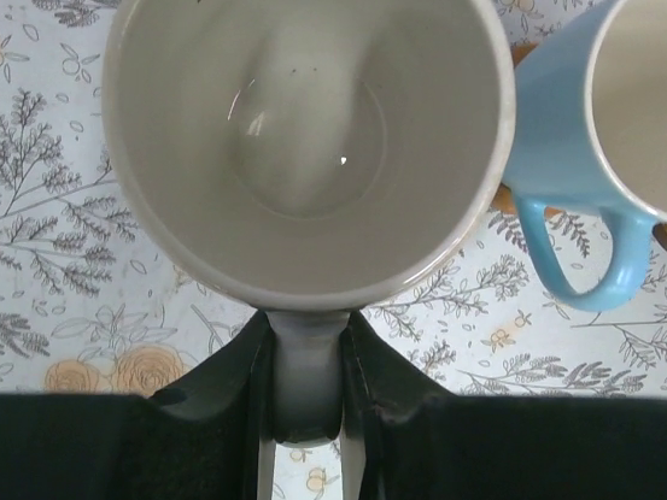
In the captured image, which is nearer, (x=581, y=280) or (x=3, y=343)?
(x=3, y=343)

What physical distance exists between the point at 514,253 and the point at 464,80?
17.6 centimetres

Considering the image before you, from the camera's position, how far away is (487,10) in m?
0.090

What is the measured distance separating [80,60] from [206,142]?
15.1 centimetres

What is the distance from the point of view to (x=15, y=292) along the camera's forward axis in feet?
0.764

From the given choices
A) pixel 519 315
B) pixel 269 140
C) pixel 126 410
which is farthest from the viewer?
pixel 519 315

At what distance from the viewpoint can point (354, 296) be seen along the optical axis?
3.93 inches

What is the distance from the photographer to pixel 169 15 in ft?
0.317

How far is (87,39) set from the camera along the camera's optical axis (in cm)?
22.4

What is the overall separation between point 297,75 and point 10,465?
0.122 meters

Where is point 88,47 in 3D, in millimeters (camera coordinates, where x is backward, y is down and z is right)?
(-225, -100, -121)

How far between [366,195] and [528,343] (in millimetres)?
175

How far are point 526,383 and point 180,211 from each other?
236mm

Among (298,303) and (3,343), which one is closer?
(298,303)

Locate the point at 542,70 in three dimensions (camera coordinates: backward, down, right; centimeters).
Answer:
(-17.5, -6.7, 7.8)

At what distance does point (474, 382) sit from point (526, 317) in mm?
46

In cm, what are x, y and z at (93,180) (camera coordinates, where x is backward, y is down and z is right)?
(-23.2, -3.5, -12.1)

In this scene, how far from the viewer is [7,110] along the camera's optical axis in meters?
0.224

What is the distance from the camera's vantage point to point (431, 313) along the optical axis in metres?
0.258

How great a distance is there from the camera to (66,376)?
240mm

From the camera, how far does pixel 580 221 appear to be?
0.858 feet

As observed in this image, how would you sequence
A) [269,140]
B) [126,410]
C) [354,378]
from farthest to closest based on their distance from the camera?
[269,140]
[354,378]
[126,410]

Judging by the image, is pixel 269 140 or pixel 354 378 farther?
pixel 269 140
